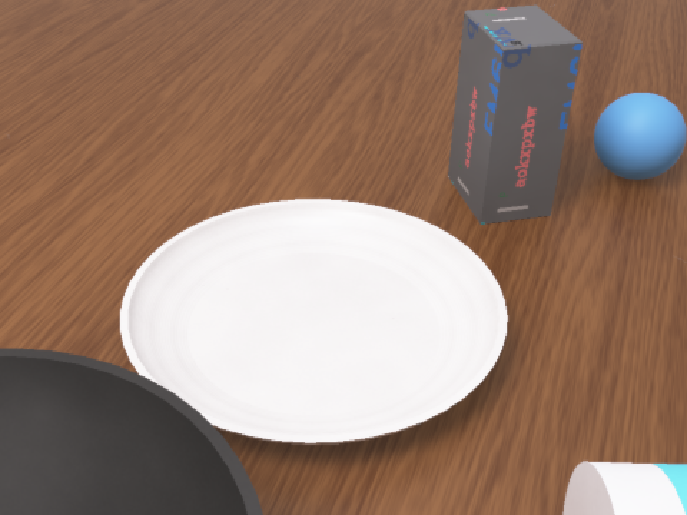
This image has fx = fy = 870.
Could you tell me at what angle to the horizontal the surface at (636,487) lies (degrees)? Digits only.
12
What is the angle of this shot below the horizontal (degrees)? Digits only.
35
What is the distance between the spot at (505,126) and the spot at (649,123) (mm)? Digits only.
76
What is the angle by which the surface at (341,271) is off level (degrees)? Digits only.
0
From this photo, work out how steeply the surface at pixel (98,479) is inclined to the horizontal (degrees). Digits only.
51
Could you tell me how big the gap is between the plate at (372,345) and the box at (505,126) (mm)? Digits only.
32
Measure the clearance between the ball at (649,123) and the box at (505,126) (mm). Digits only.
33
